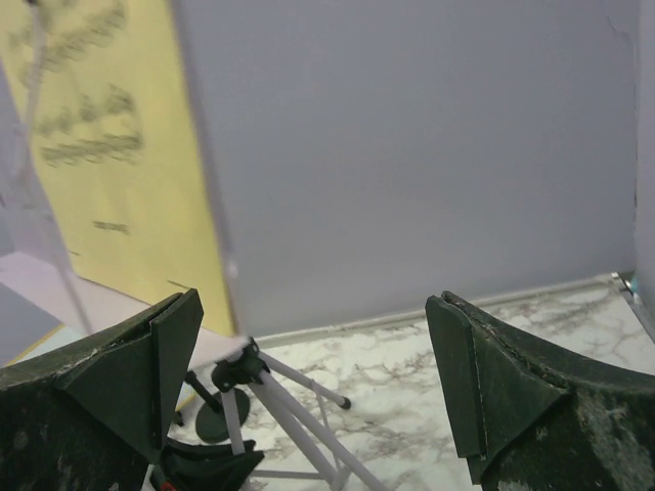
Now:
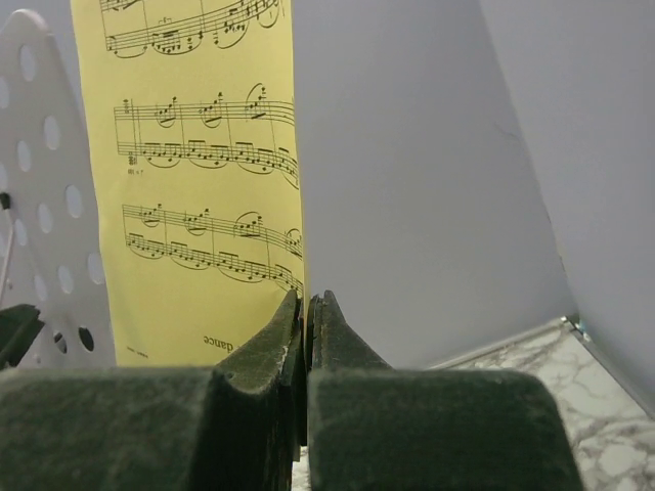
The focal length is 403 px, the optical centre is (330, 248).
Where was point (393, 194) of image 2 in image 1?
[442, 102]
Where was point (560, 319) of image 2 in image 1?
[610, 275]
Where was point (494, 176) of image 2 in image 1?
[579, 92]
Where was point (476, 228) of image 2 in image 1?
[538, 157]
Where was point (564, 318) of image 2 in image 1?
[615, 274]
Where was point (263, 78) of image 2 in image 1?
out of view
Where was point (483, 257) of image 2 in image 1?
[538, 193]
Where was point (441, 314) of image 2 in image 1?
[473, 252]
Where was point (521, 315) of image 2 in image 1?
[565, 264]
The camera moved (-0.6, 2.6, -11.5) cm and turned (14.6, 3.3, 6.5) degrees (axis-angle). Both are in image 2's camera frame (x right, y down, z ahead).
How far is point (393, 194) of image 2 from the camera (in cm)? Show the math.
In image 1: (442, 102)
Lens distortion: small
With the camera's turn undone = (442, 102) rotated by (-14.6, -3.3, -6.5) degrees = (401, 202)
Shift in x = 401 - 393 = 8 px, too small to triangulate
Depth ≈ 71.7 cm
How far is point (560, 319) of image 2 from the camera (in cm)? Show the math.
In image 1: (610, 275)
Lens distortion: small
With the camera's turn undone = (610, 275) rotated by (-14.6, -3.3, -6.5) degrees = (594, 347)
Shift in x = 594 - 560 = 34 px
Pixels from centre = 594 - 330 = 264 px
Depth = (focal length × move right - pixels from centre × move ahead) / shift = (403 × (-0.6) - 264 × (-11.5)) / 34 = (-241.8 - (-3036)) / 34 = 2794.2 / 34 = 82.2 cm
